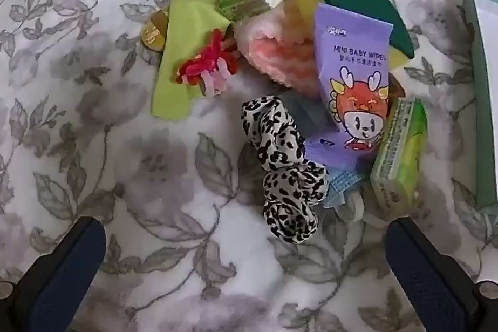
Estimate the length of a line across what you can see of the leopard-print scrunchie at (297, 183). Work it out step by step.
Actual size ≈ 8.9 cm
Edge pixels: (272, 96), (306, 238)
Size in the image = √((306 - 272)² + (238 - 96)²) = 146 px
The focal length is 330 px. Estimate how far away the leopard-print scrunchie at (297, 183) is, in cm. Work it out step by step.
Depth = focal length × actual size / size in the image = 330 × 8.9 / 146 = 20.1 cm
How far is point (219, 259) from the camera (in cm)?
21.0
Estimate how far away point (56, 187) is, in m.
0.243
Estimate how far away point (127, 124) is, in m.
0.262
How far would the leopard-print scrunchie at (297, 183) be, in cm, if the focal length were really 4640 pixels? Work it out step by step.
Depth = focal length × actual size / size in the image = 4640 × 8.9 / 146 = 282.8 cm
